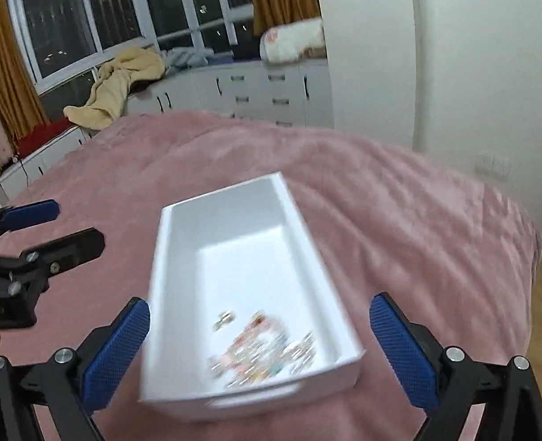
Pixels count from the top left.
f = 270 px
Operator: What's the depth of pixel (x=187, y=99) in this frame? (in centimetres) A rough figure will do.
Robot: approx. 204 cm
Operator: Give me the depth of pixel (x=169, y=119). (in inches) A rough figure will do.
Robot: approx. 33 in
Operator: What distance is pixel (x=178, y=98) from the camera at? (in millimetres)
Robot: approx. 1982 mm
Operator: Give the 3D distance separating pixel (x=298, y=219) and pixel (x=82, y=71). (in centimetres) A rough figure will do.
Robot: approx. 252 cm
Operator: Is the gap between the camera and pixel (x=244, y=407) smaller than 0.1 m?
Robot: no
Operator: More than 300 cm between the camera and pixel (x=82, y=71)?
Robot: no
